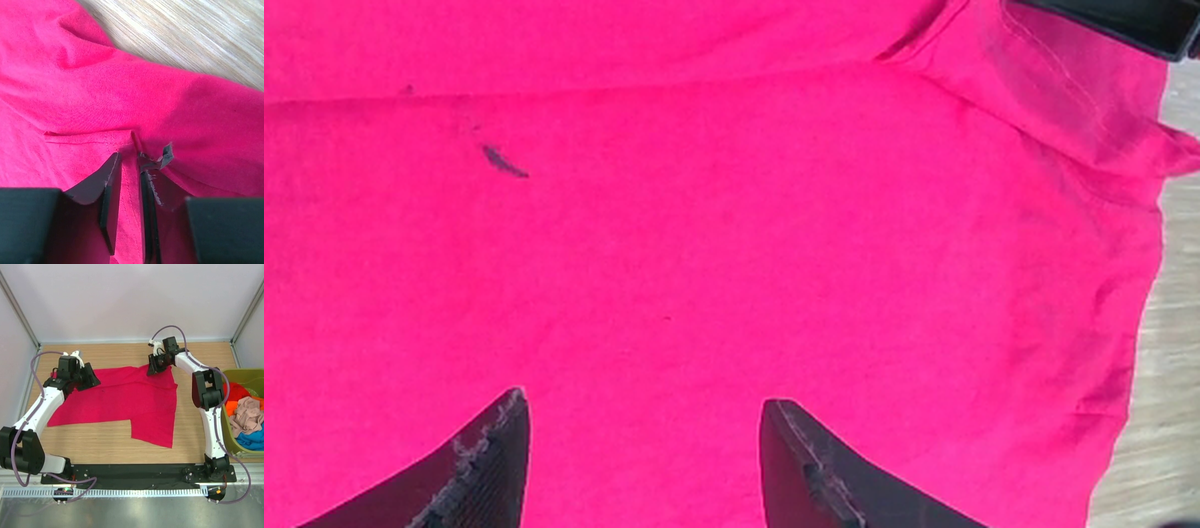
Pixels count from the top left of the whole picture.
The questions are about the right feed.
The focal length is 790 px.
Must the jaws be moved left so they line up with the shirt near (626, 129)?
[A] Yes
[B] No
A

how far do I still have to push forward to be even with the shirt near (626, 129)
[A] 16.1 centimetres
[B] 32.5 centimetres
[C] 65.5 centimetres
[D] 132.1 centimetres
A

